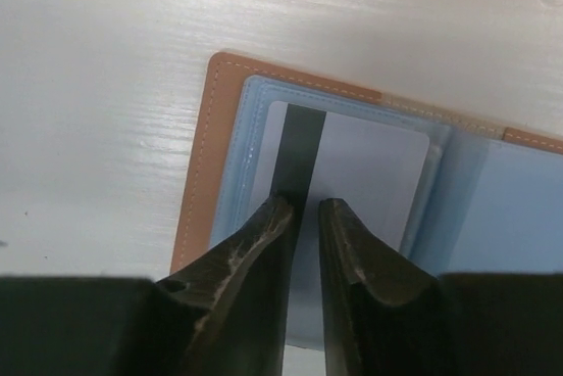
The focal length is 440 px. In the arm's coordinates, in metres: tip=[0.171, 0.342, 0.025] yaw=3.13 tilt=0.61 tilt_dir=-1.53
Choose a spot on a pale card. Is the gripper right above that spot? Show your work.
Pale card: pixel (363, 172)
Where the gripper would land: (306, 198)
Offset right in the image ~ 0.020 m
Offset up in the image ~ 0.010 m
Image right, in the arm's axes = (cos(yaw), sin(yaw)) = (cos(3.13), sin(3.13)) = (-1.000, 0.012)
Image up, in the arm's axes = (-sin(yaw), cos(yaw)) = (-0.012, -1.000)
Move = offset right * image right + offset up * image up = 0.020 * (-1.000, 0.012) + 0.010 * (-0.012, -1.000) = (-0.020, -0.010) m
Goal = tip + move = (0.171, 0.342) + (-0.020, -0.010) = (0.151, 0.332) m
Length of the move = sqrt((-0.020)**2 + (-0.010)**2) = 0.022 m
Lined up (within 0.02 m)? 0.022 >= 0.02, so no
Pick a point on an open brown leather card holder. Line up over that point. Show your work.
Open brown leather card holder: pixel (202, 150)
Where the gripper would land: (306, 198)
Offset right in the image ~ -0.037 m
Offset up in the image ~ 0.018 m
Image right, in the arm's axes = (cos(yaw), sin(yaw)) = (cos(3.13), sin(3.13)) = (-1.000, 0.012)
Image up, in the arm's axes = (-sin(yaw), cos(yaw)) = (-0.012, -1.000)
Move = offset right * image right + offset up * image up = -0.037 * (-1.000, 0.012) + 0.018 * (-0.012, -1.000) = (0.037, -0.018) m
Goal = tip + move = (0.171, 0.342) + (0.037, -0.018) = (0.208, 0.324) m
Length of the move = sqrt(0.037**2 + (-0.018)**2) = 0.041 m
Lined up before moving (within 0.02 m)? 0.041 >= 0.02, so no
